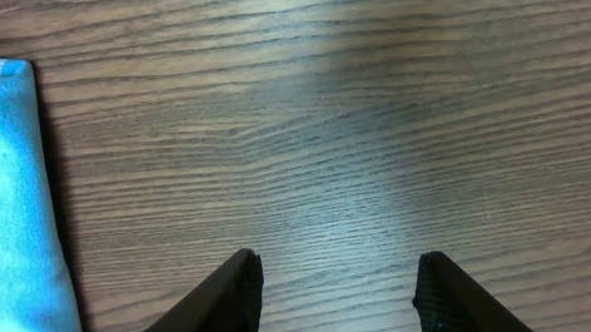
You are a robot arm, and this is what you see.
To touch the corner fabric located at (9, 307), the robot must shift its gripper 18 centimeters left, 11 centimeters down and 9 centimeters forward.
